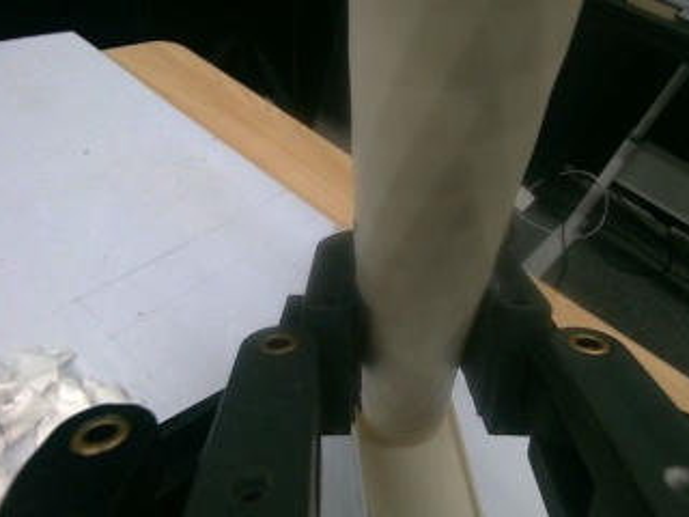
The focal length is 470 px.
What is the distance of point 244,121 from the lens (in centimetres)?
42.2

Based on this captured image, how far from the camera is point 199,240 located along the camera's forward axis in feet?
0.945

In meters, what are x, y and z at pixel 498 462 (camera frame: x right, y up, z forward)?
(0.075, -0.099, 0.224)

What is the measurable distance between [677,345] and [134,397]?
5.045 ft

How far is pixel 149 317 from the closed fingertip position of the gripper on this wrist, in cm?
17.7

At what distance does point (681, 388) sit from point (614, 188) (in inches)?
54.15

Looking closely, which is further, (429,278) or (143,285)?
(143,285)

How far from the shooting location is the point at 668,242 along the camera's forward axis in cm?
165.4

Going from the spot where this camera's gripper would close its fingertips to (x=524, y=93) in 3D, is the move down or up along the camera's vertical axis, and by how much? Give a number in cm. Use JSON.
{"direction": "up", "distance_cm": 2.6}

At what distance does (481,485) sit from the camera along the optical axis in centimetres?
21.4

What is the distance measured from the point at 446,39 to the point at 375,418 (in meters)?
0.090

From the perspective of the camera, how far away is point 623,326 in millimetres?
1321

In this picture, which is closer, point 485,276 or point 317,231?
point 485,276

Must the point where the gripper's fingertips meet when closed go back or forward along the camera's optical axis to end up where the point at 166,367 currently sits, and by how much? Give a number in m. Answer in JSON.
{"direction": "forward", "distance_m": 0.116}

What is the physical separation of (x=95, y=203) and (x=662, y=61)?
1402 mm

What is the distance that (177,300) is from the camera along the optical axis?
0.255 metres

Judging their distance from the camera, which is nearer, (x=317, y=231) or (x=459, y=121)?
(x=459, y=121)

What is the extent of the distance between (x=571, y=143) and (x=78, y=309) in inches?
61.36

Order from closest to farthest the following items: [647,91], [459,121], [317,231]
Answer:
[459,121], [317,231], [647,91]

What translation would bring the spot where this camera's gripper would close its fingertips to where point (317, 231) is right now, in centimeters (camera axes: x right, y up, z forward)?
(-3.2, 2.4, 20.3)

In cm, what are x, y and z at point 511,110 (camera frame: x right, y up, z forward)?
(2.0, 1.7, 5.4)

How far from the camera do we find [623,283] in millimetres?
1452

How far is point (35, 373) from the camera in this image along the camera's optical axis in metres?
0.211

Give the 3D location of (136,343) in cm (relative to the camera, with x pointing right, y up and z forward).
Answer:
(-10.1, -4.1, 23.3)

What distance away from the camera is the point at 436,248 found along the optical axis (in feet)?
0.224

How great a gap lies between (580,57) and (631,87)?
0.608 ft

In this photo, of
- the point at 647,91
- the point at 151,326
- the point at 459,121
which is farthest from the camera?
the point at 647,91
